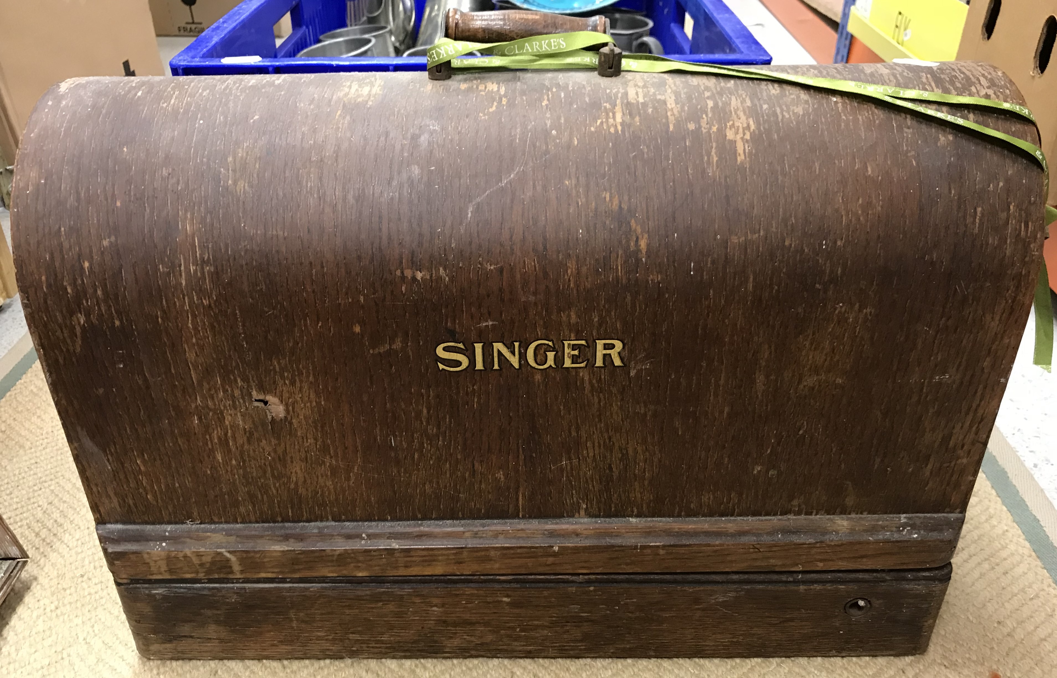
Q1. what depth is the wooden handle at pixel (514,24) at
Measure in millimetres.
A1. 572 millimetres.

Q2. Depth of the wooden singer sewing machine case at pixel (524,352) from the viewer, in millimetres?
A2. 528 millimetres.

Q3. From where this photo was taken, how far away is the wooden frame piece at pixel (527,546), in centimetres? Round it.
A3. 60 centimetres.

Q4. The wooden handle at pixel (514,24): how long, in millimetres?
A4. 90 millimetres.

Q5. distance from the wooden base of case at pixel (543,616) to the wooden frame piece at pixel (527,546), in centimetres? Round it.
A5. 6 centimetres.

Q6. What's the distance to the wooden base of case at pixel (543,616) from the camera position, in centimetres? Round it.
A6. 63 centimetres.

